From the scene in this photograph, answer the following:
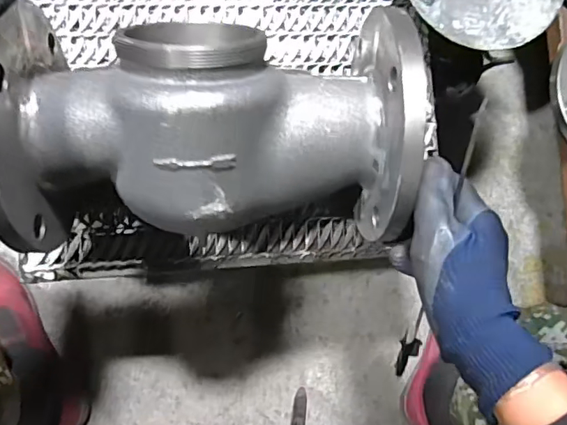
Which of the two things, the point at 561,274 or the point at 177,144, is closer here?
the point at 177,144

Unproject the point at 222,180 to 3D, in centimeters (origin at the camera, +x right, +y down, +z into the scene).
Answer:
(-4.0, -2.1, 34.0)

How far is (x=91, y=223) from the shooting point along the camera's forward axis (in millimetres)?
464

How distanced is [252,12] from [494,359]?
380 millimetres

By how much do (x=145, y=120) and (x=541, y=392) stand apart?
0.280 meters

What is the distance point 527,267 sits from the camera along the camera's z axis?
2.334 feet

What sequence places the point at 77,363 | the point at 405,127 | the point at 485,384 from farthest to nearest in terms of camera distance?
1. the point at 77,363
2. the point at 405,127
3. the point at 485,384

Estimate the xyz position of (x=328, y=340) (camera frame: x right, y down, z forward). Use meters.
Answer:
(0.061, 0.173, 0.670)

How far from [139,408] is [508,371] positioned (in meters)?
0.507

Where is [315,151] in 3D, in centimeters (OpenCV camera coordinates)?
(2.3, -4.2, 35.4)

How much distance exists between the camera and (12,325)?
1.897 feet

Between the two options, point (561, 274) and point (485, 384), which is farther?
point (561, 274)

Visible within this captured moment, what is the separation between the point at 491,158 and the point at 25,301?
2.110ft

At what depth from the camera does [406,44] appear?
0.317 metres

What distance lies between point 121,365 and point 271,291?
0.211 metres

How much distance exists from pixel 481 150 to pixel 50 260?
572 millimetres

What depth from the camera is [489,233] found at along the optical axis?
0.310 meters

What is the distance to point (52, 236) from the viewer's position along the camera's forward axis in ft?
1.244

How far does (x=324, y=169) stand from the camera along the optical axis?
0.362 meters

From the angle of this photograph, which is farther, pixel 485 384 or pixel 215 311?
pixel 215 311

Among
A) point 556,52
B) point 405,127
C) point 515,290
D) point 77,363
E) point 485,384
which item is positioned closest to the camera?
point 485,384

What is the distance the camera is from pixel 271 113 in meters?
0.339

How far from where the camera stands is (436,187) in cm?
32.0
